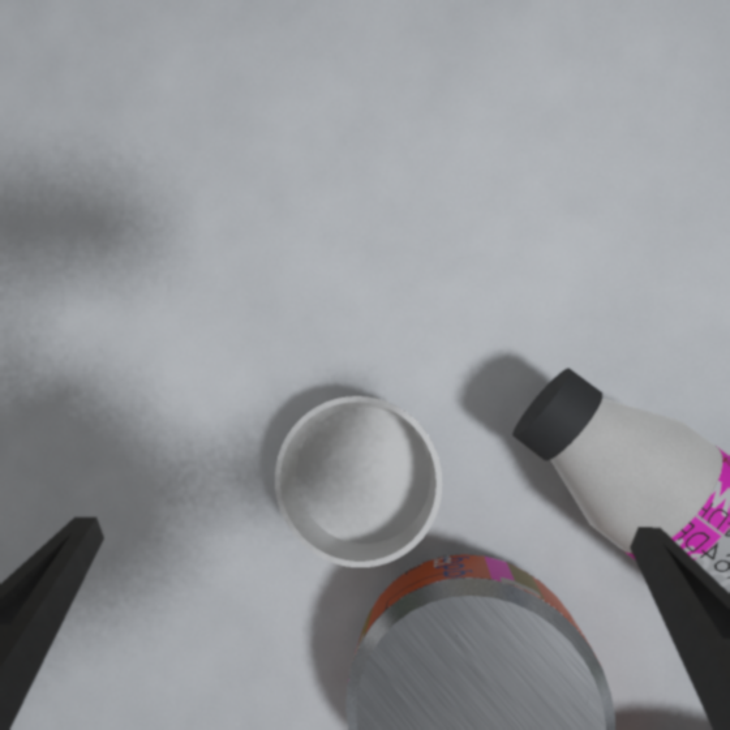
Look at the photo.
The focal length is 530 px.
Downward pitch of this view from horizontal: 82°
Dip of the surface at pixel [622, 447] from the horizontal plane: 22°
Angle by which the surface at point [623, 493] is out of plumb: 57°
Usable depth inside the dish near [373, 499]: 1.5 centimeters
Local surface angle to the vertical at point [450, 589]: 45°
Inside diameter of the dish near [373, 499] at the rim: 5.7 centimeters
